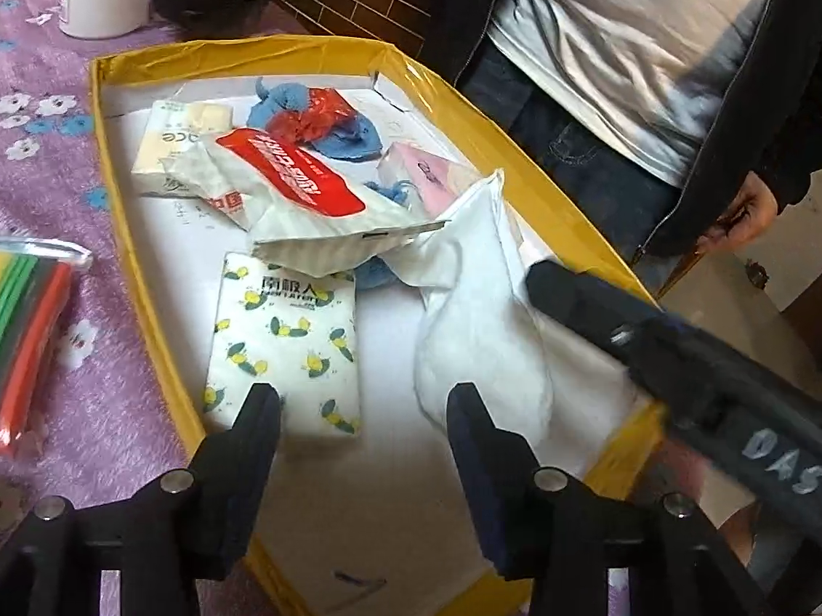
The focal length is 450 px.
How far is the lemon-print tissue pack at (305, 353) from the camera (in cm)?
15.9
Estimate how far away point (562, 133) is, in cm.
41.6
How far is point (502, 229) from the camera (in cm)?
17.6
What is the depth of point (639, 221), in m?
0.415
